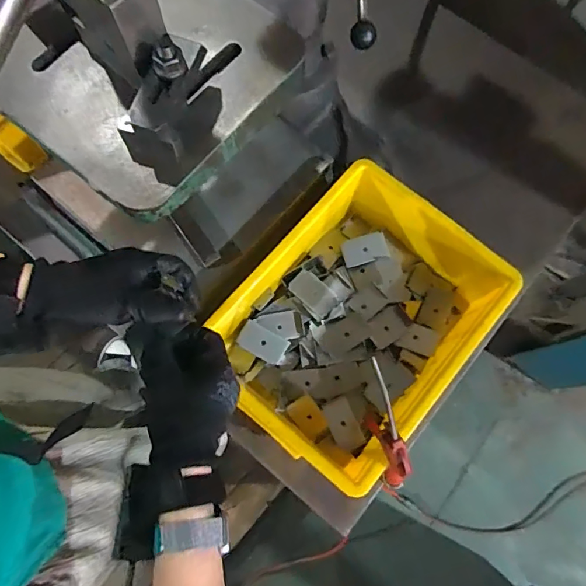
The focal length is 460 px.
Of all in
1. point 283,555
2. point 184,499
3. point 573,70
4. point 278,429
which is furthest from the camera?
point 283,555

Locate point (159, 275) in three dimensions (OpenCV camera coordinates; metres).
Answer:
(-0.115, -0.015, 0.399)

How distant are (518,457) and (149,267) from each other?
1.282 m

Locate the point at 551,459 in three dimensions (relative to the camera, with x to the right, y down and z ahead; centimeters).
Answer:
(72.4, 46.6, 130.2)

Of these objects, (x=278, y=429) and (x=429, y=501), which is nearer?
(x=278, y=429)

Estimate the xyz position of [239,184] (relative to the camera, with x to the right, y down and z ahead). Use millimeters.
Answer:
(-77, -157, 668)

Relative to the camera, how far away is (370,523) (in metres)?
1.277

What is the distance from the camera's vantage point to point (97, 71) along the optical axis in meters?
0.448

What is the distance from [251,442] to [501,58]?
716 mm

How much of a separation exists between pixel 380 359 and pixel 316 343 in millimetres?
88

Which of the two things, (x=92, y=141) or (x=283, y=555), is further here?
(x=283, y=555)

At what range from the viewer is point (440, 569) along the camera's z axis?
1.229 metres

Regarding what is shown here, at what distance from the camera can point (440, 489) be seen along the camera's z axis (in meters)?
1.307

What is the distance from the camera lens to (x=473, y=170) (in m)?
0.702

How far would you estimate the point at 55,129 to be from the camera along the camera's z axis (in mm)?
430

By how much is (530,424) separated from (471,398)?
169 mm

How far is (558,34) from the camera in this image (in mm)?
1042

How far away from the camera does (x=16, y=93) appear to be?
0.438 m

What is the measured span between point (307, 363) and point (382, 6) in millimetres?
598

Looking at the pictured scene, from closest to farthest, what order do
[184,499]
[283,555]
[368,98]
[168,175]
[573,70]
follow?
[184,499], [168,175], [368,98], [573,70], [283,555]

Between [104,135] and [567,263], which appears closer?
[104,135]

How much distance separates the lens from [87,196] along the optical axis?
645 mm

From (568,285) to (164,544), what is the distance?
140.4 cm
